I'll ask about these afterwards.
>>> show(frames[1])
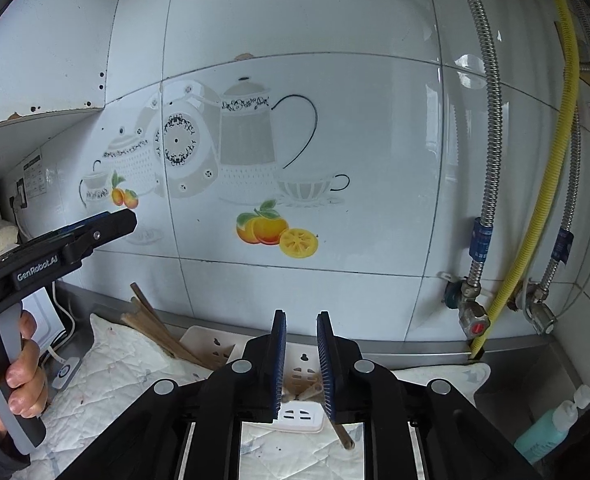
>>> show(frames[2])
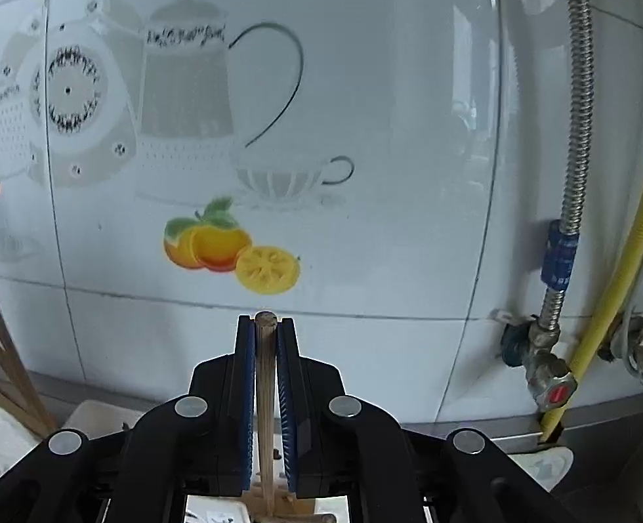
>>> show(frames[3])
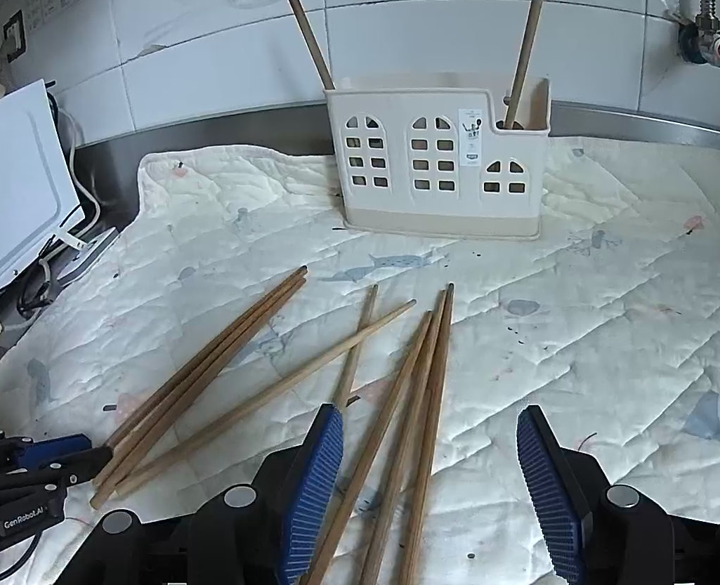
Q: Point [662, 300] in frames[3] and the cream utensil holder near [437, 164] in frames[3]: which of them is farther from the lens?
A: the cream utensil holder near [437, 164] in frames[3]
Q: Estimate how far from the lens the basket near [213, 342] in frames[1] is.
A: 12.6in
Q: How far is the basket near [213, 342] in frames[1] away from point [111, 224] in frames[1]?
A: 9.2in
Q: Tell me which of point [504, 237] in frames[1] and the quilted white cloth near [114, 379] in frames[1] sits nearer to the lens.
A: point [504, 237] in frames[1]
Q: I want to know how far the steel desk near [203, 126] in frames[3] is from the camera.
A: 19.6in
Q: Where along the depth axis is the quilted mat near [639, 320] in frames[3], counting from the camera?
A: 10.5in
